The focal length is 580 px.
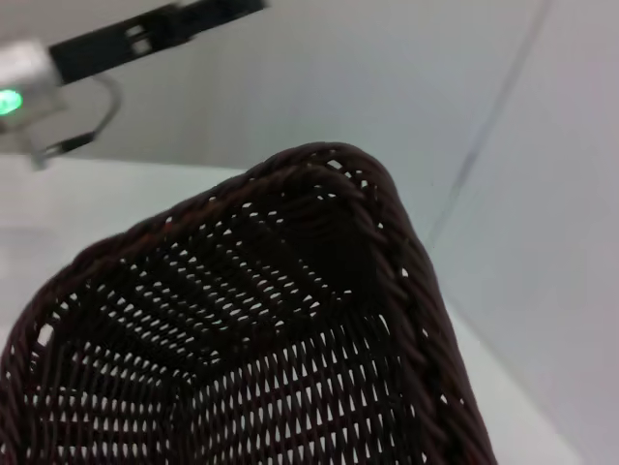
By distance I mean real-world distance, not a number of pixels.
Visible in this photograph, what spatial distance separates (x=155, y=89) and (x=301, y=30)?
0.151 metres

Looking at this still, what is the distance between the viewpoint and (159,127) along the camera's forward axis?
0.591 meters

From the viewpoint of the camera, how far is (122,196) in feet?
1.940

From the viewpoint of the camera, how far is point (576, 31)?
0.466 meters

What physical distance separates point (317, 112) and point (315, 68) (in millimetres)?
47

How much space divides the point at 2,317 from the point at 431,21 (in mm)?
434

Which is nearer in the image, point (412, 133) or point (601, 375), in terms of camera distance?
point (601, 375)

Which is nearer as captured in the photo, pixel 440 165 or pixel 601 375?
pixel 601 375

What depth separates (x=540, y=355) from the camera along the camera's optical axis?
0.519 metres

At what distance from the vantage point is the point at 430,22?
1.772ft

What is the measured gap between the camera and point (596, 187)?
1.504ft

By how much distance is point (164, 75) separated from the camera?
55.5 cm

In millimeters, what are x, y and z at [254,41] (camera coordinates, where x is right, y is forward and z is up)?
(-56, 542, 177)

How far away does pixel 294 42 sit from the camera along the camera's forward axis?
546 mm

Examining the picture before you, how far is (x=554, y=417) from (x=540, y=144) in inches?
9.11

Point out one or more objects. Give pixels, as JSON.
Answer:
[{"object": "basket", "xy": [290, 319]}]

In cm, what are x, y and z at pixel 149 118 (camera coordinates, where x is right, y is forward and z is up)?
(-16.5, 58.4, 11.4)
